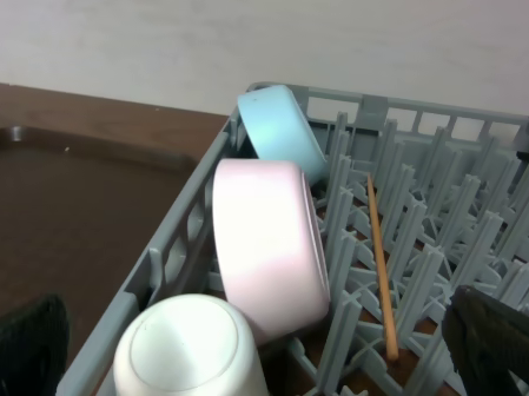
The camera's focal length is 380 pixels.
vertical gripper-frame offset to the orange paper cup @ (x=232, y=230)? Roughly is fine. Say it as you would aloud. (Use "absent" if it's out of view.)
absent

